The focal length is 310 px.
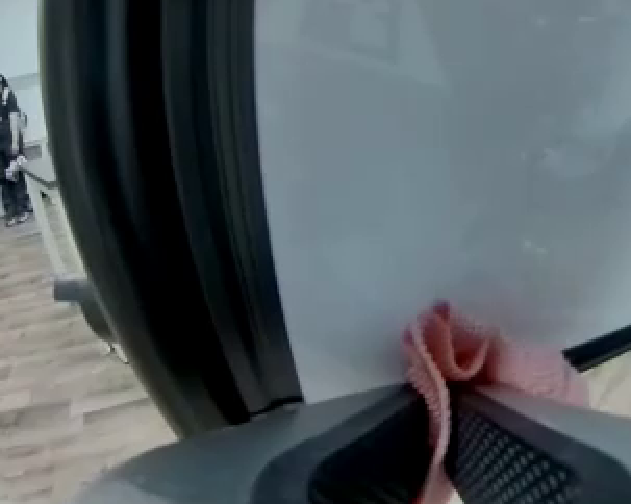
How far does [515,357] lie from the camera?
0.093 metres

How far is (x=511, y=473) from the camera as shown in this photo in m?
0.065

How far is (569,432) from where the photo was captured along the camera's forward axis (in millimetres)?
54

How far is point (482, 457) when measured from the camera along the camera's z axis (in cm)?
8.0

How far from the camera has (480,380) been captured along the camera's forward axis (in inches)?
3.78

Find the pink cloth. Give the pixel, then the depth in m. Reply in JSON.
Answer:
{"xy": [455, 359], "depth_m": 0.098}
